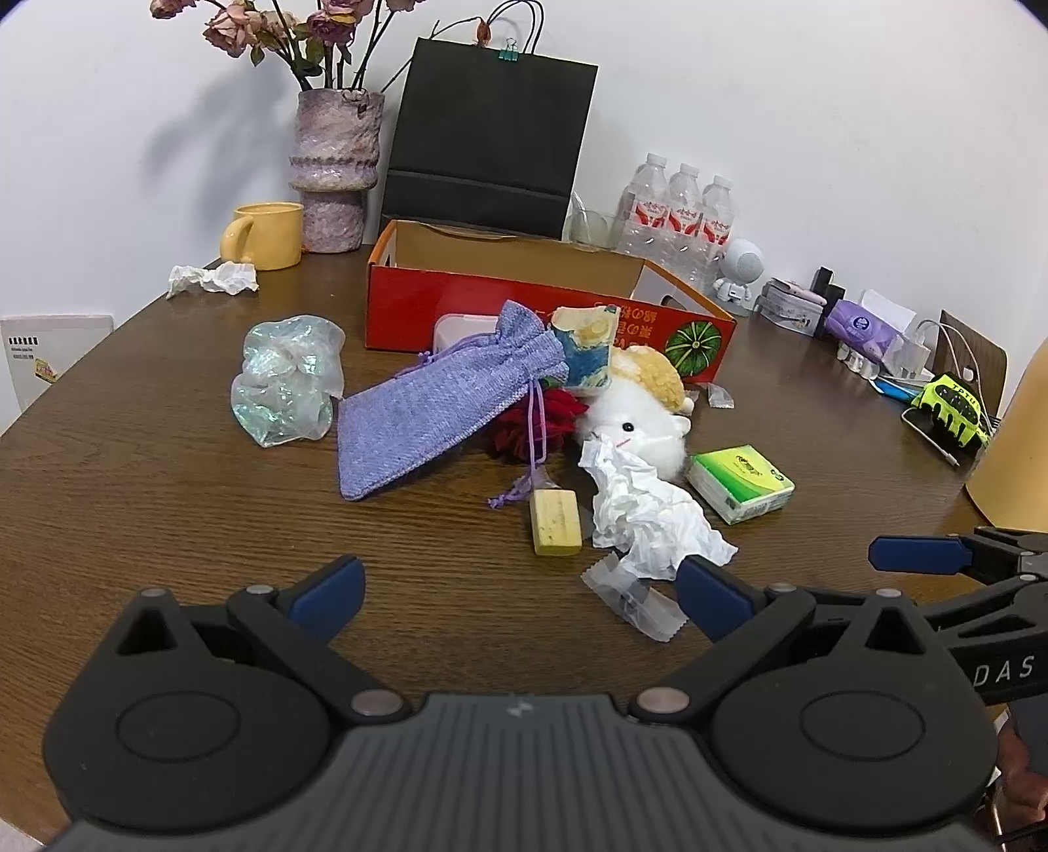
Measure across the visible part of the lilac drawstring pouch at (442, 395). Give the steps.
True size: about 13.5 cm
Opposite edges: (339, 458), (551, 331)
Size in pixels = sqrt((551 - 339)^2 + (458 - 331)^2) = 247 px
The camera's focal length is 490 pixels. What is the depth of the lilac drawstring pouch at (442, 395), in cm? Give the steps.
Distance from the camera = focal length * true size / size in pixels = 490 * 13.5 / 247 = 26.8 cm
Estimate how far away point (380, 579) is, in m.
0.201
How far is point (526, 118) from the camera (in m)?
0.559
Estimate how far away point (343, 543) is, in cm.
21.4
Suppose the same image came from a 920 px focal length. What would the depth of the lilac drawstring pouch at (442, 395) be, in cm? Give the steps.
Distance from the camera = focal length * true size / size in pixels = 920 * 13.5 / 247 = 50.3 cm
